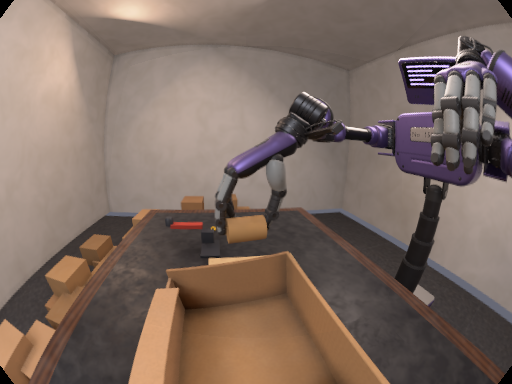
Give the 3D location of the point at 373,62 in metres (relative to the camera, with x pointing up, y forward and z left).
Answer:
(2.339, 2.314, -2.123)

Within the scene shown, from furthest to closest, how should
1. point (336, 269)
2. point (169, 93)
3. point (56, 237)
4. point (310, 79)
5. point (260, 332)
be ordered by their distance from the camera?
1. point (310, 79)
2. point (169, 93)
3. point (56, 237)
4. point (336, 269)
5. point (260, 332)

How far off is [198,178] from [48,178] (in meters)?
2.327

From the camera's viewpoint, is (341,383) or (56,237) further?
(56,237)

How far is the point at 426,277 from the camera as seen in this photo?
4.155ft

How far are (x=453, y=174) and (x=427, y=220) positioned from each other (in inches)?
11.37

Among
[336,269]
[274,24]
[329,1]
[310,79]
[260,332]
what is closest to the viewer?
[260,332]

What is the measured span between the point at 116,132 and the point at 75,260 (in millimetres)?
2500

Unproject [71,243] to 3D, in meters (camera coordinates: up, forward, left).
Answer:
(-0.680, 1.526, 2.437)

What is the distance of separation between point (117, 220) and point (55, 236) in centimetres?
119.9

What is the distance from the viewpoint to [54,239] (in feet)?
4.071

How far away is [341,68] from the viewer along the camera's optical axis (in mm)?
2986

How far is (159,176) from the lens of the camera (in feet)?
9.308

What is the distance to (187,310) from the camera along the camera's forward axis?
1.191 feet

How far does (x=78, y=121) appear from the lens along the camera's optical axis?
1656 millimetres

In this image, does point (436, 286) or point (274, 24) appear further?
point (274, 24)

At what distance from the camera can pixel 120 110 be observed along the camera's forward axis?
2.405 meters

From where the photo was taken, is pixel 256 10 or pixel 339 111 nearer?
pixel 256 10

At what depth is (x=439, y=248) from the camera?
4.770ft

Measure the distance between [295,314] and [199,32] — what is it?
3344 millimetres

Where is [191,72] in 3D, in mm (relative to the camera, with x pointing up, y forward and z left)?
(1987, 2529, 1073)

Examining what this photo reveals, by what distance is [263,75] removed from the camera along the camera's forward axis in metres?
2.777

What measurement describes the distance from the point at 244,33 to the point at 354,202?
3581 millimetres
